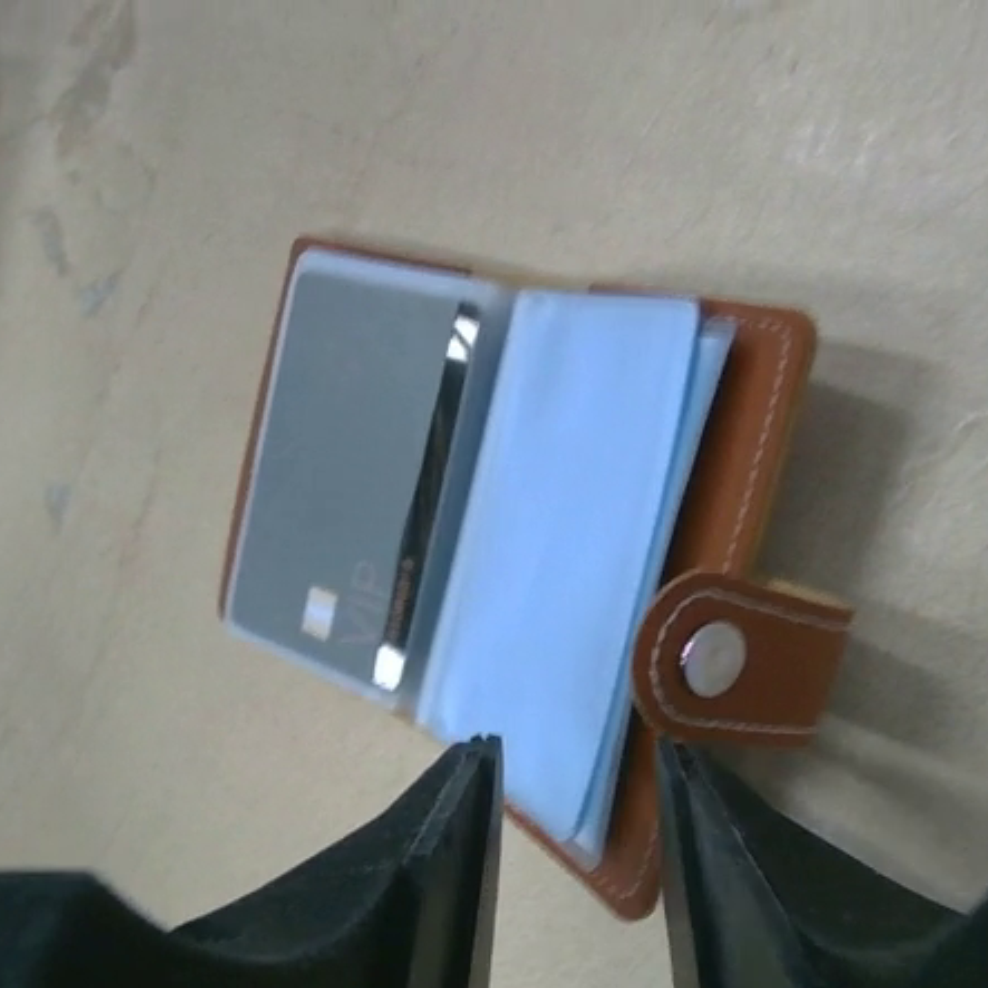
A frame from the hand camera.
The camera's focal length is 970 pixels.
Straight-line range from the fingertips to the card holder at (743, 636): 2.9 centimeters.
